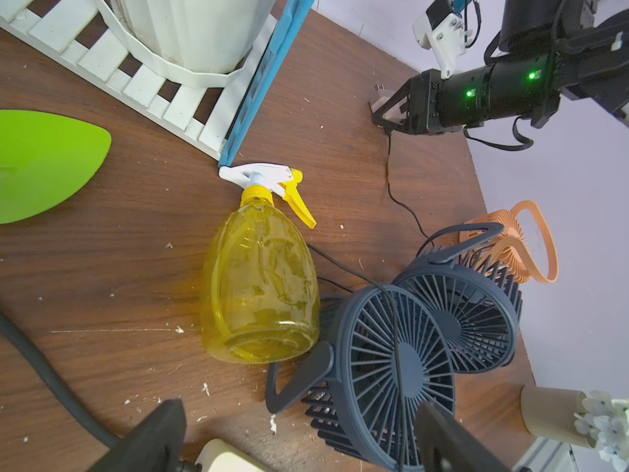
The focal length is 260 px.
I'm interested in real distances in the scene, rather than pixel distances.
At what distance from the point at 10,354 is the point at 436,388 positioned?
300 millimetres

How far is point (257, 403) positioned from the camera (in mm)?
219

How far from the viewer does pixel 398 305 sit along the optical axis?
22.5cm

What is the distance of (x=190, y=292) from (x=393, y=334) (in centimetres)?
16.7

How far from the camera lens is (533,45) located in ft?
0.985

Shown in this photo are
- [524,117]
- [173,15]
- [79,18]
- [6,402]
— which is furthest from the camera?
[524,117]

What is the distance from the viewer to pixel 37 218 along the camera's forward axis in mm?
174

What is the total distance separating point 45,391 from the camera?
0.150m

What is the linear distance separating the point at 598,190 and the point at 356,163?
45.9 cm

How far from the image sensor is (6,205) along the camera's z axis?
16.1 centimetres

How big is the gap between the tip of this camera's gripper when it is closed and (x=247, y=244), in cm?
10.8

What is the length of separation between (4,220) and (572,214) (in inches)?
30.80

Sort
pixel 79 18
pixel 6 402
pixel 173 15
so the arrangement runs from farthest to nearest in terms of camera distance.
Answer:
pixel 79 18 → pixel 173 15 → pixel 6 402

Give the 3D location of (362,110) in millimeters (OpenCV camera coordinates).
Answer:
(75, -187, 446)

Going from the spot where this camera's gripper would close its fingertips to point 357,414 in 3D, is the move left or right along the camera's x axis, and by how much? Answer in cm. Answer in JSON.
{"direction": "right", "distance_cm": 3.3}

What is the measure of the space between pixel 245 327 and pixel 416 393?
0.452ft

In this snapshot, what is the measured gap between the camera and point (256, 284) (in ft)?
0.544

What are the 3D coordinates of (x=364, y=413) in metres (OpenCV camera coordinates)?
(0.032, 0.107, 0.167)

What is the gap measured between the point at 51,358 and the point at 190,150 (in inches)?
7.32

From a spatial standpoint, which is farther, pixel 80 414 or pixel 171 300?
pixel 171 300

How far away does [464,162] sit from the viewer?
2.069ft

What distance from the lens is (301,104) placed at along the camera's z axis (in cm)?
36.6

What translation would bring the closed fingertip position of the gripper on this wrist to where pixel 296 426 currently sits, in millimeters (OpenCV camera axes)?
(-11, 107, 142)

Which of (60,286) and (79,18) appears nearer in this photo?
(60,286)

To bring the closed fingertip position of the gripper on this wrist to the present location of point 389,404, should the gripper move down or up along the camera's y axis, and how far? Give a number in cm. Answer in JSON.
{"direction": "down", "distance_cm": 5.1}

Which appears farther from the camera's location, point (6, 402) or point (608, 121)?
point (608, 121)

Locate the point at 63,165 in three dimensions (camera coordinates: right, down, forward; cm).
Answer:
(-18.3, -4.8, 18.4)
